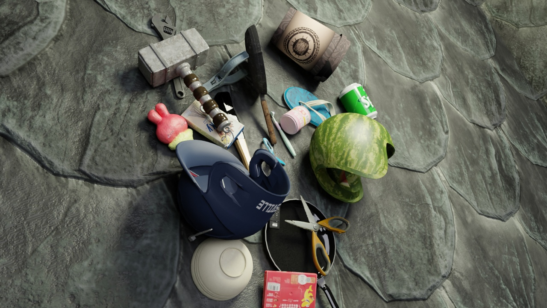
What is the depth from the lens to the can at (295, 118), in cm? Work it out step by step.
Edge pixels: (282, 129), (308, 109)
Physical size across the line of sight ≈ 9.9 cm
Apparent size = sqrt((308 - 282)^2 + (129 - 109)^2) = 33 px
Focal length ≈ 390 px
Distance from the camera = focal length * physical size / apparent size = 390 * 9.9 / 33 = 117.0 cm
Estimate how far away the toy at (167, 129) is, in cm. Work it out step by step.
Edge pixels: (156, 104), (180, 142)
Physical size across the line of sight ≈ 11.3 cm
Apparent size = sqrt((180 - 156)^2 + (142 - 104)^2) = 45 px
Distance from the camera = focal length * physical size / apparent size = 390 * 11.3 / 45 = 97.9 cm
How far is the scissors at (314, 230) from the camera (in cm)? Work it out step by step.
Edge pixels: (300, 199), (349, 224)
Physical size across the line of sight ≈ 15.1 cm
Apparent size = sqrt((349 - 300)^2 + (224 - 199)^2) = 55 px
Distance from the camera = focal length * physical size / apparent size = 390 * 15.1 / 55 = 107.1 cm
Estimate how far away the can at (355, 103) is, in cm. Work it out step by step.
Edge pixels: (352, 83), (373, 119)
Physical size across the line of sight ≈ 14.4 cm
Apparent size = sqrt((373 - 352)^2 + (119 - 83)^2) = 42 px
Distance from the camera = focal length * physical size / apparent size = 390 * 14.4 / 42 = 133.7 cm
